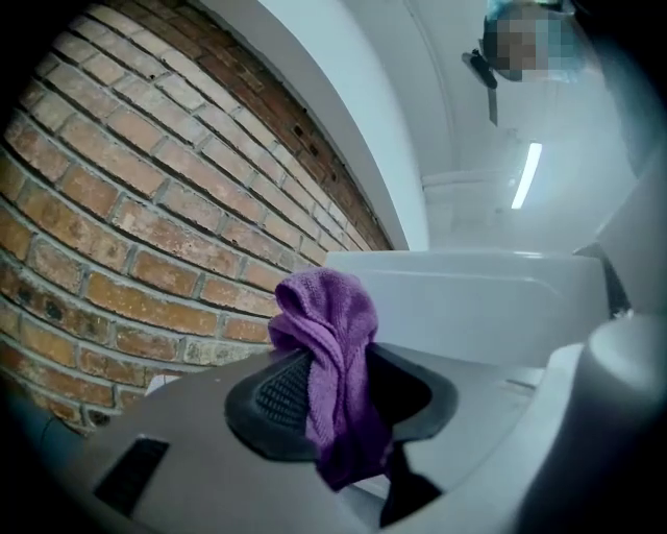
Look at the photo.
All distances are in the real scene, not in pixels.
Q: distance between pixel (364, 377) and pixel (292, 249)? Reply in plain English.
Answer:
The vector from pixel (364, 377) to pixel (292, 249) has a length of 349 millimeters.
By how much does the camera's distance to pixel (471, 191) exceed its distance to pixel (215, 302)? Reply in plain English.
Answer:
The distance from the camera to pixel (471, 191) exceeds that to pixel (215, 302) by 1597 millimeters.
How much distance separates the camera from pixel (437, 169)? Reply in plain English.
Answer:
The z-distance from the camera to pixel (437, 169) is 1722 millimeters.
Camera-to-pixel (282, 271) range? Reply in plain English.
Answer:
Seen from the camera, pixel (282, 271) lies at a depth of 367 millimeters.
